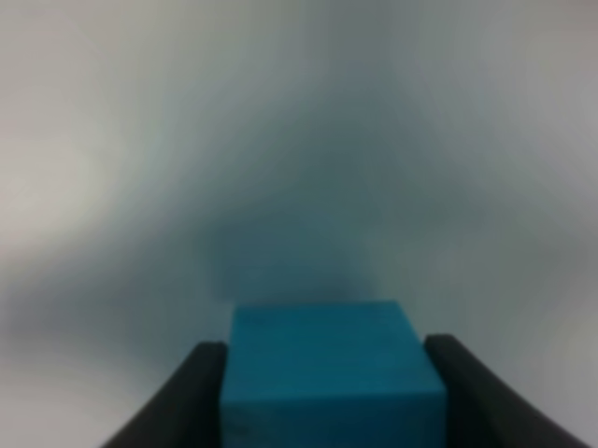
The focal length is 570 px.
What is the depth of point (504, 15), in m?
0.13
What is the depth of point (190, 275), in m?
0.13
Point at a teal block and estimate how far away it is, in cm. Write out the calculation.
Pixel: (341, 373)
Endpoints: (225, 374), (437, 374)
Size in pixels = 437 - 225 = 212 px
Real size ≈ 4.1 cm
Distance from the camera = focal length · real size / size in pixels = 570 · 4.1 / 212 = 11.0 cm
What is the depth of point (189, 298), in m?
0.13
